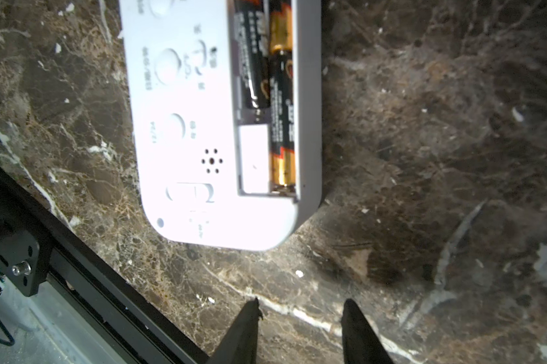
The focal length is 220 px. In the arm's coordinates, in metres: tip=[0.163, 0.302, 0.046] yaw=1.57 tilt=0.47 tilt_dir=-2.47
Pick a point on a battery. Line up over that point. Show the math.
Battery: at (250, 30)
Where the gripper would land: (316, 273)
Gap right in the image ≈ -0.013 m
Gap up in the image ≈ 0.101 m
Image right, in the arm's axes = (cos(yaw), sin(yaw)) = (cos(1.57), sin(1.57)) = (0.001, 1.000)
Image up, in the arm's axes = (-sin(yaw), cos(yaw)) = (-1.000, 0.001)
Move = gap right × image right + gap up × image up = -0.013 × (0.001, 1.000) + 0.101 × (-1.000, 0.001) = (-0.101, -0.013) m
Goal = tip + move = (0.163, 0.302) + (-0.101, -0.013) = (0.062, 0.289) m
Length of the move = √((-0.101)² + (-0.013)²) = 0.102 m
Already lined up (within 0.02 m)? 0.102 ≥ 0.02, so no
